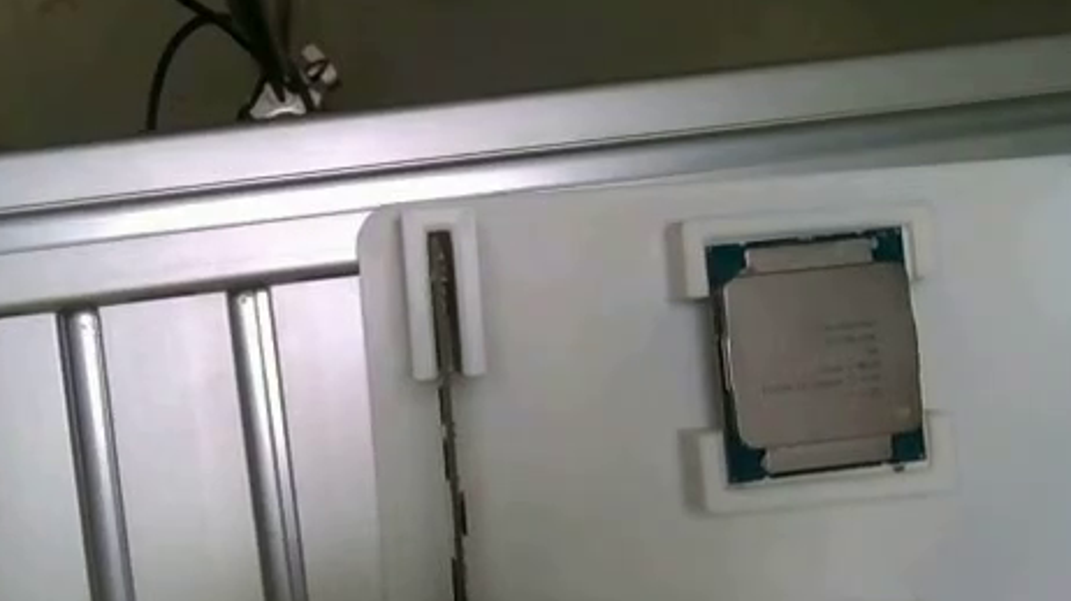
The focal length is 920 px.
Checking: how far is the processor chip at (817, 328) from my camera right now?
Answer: 198 mm
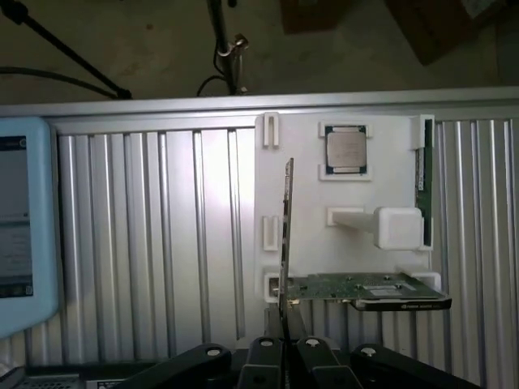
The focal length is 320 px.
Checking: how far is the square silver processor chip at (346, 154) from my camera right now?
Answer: 344 mm
